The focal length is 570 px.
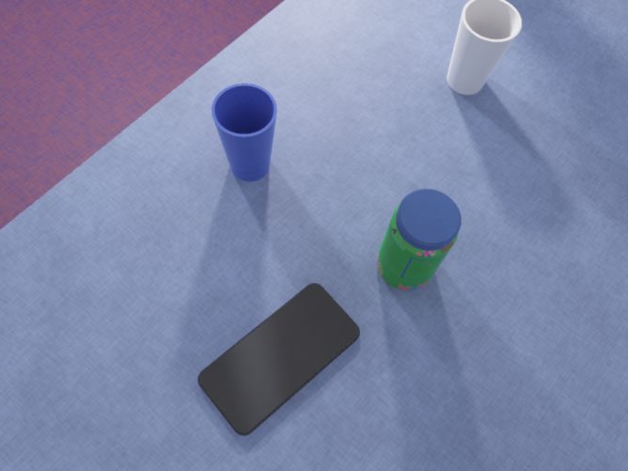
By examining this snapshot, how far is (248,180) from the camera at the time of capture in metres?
0.66

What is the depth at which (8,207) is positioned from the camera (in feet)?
4.56

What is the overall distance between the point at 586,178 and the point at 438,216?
0.28 m

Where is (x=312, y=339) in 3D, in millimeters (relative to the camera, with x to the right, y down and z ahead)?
(-1, 106, 584)

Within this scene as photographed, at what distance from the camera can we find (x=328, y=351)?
22.83 inches

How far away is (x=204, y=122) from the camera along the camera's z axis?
696 mm

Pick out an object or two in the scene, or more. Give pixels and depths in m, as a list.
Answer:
- phone (278, 358): 0.575 m
- jar (418, 238): 0.510 m
- cup (245, 118): 0.633 m

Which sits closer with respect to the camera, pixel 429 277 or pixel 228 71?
pixel 429 277

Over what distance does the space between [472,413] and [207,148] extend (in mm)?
414

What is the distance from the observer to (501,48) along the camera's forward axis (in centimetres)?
64.6

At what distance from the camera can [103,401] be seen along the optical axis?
1.832 ft

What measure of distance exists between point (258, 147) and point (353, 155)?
14.1 cm

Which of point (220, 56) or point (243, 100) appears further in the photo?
point (220, 56)

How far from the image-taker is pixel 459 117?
71.8 cm

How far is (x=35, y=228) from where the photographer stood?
2.064 ft

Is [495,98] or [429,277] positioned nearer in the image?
[429,277]

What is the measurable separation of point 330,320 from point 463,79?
345mm

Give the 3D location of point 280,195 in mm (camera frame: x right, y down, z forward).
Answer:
(-38, -46, 660)
